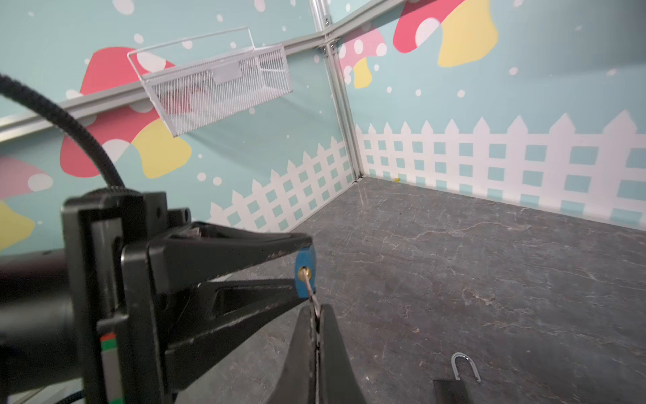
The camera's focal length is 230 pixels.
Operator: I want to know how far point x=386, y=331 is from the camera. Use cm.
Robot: About 33.2 cm.
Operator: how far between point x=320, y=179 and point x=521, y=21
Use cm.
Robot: About 55.7 cm.
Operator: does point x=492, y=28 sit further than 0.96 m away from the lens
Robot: No.
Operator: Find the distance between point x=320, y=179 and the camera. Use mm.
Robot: About 765 mm.
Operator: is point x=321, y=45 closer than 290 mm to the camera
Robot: No.
